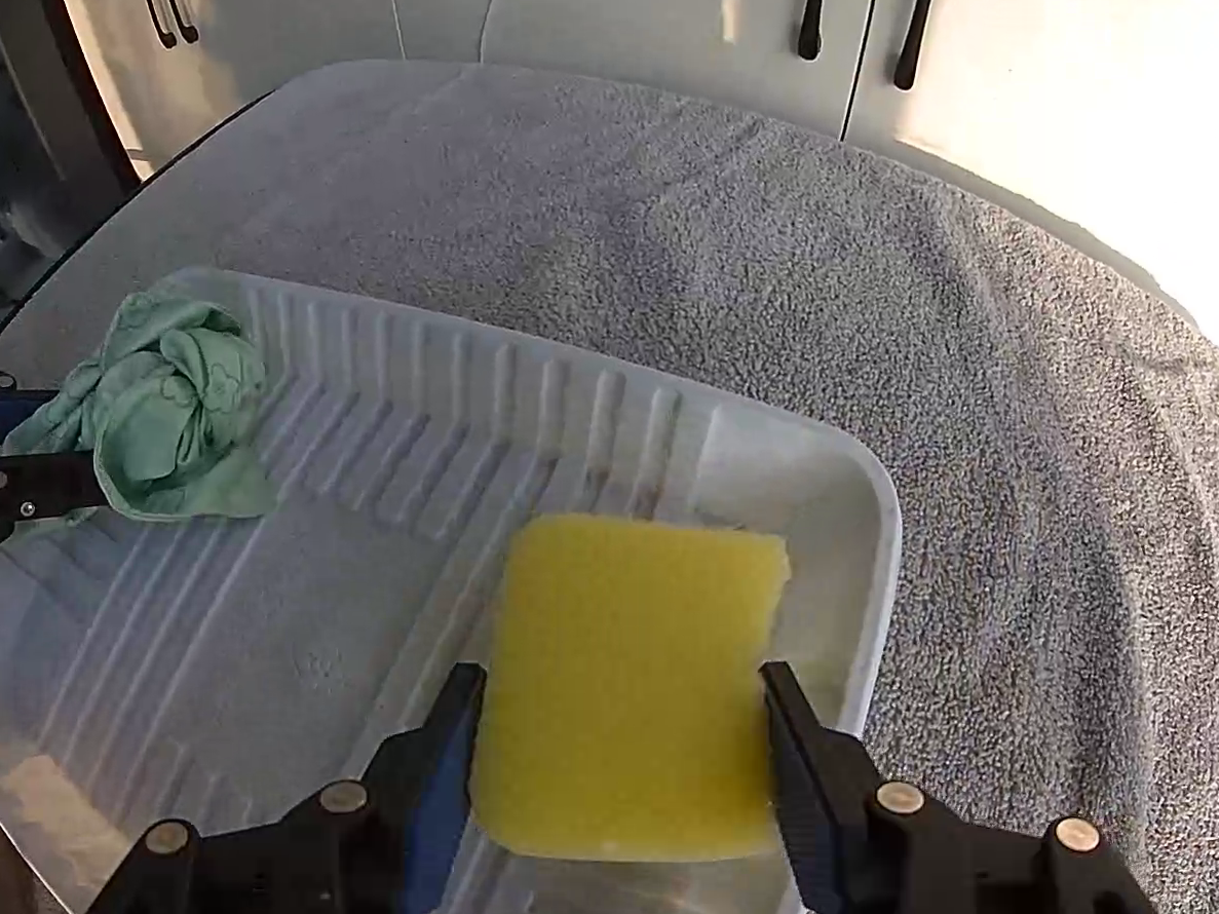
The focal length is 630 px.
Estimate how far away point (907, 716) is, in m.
0.146
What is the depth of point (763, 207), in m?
0.246
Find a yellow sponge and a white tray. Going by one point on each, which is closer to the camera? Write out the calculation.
Yellow sponge: pixel (620, 739), depth ≈ 10.1 cm
White tray: pixel (124, 675), depth ≈ 14.6 cm
Depths: 10.1 < 14.6
Answer: yellow sponge
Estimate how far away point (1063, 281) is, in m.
0.233
